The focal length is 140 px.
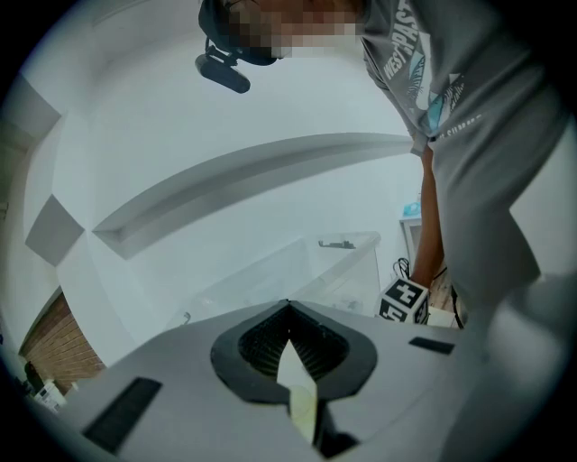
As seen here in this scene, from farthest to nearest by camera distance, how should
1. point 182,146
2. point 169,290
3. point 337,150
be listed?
point 337,150 → point 169,290 → point 182,146

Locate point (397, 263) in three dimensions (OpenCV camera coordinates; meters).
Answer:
(0.827, 0.234, 0.875)

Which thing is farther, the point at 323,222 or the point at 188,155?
the point at 323,222

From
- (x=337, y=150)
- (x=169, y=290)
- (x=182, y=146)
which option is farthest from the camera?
(x=337, y=150)

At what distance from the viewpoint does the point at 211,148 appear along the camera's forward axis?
1.140 feet

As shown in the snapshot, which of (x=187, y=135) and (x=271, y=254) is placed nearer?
(x=187, y=135)

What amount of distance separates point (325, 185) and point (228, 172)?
1.398 feet

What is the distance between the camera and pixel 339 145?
23.88 inches

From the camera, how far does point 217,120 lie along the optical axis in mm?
345

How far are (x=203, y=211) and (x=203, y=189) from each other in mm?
84

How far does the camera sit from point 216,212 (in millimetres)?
471

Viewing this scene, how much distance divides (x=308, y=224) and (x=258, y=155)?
0.344m

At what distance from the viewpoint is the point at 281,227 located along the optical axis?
1.823 ft

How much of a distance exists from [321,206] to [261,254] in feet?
1.127

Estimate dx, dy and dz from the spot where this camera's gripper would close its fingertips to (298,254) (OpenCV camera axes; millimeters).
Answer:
(33, 40, 477)

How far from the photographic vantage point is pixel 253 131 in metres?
0.388

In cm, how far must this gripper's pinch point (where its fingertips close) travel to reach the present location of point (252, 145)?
45.5

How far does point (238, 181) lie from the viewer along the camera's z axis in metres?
0.487

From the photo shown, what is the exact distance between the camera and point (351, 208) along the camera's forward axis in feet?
2.220

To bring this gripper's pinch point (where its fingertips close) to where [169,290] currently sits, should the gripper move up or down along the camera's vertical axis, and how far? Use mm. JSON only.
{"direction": "down", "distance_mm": 178}

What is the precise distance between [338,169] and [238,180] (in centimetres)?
49.1

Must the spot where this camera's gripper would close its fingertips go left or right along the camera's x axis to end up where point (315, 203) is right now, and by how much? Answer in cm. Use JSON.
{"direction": "right", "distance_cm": 11.2}

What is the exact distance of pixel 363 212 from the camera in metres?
0.712

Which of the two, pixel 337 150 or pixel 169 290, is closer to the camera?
pixel 169 290

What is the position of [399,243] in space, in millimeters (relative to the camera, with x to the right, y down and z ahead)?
(845, 81, 875)

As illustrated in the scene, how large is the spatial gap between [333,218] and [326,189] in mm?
142

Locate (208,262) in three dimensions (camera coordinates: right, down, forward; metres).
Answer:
(-0.309, 0.113, 0.471)
